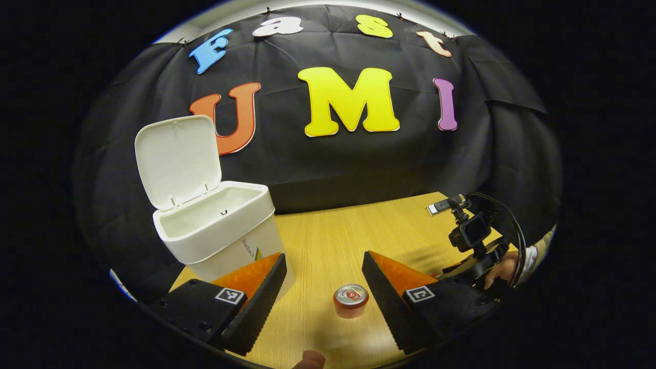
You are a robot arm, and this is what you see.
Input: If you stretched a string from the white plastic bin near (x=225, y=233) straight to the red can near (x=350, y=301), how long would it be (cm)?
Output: 22.0 centimeters
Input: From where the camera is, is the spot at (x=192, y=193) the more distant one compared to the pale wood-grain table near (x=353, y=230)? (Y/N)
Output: N
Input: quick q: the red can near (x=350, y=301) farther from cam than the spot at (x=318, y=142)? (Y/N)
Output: N
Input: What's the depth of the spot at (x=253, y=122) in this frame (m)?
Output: 0.485 meters
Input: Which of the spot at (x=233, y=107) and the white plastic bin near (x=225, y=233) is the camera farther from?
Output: the spot at (x=233, y=107)
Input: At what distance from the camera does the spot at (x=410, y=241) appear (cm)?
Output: 44.0 centimeters
